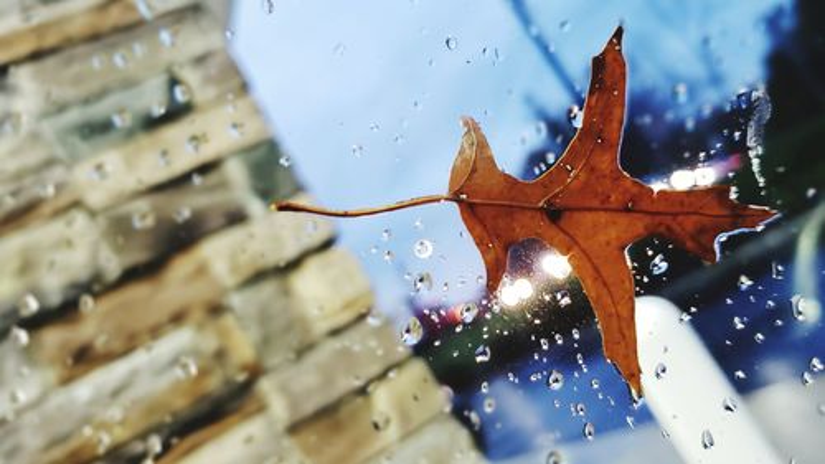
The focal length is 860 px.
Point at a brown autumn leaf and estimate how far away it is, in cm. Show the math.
Position in the image: (581, 212)
Opposite edges: (284, 202), (754, 227)
Size in the image = sqrt((754 - 284)**2 + (227 - 202)**2) = 471 px
Actual size ~ 12.2 cm
Depth = focal length * actual size / size in the image = 860 * 12.2 / 471 = 22.3 cm
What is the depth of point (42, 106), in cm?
22.9
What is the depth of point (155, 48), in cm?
23.8
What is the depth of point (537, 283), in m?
0.263
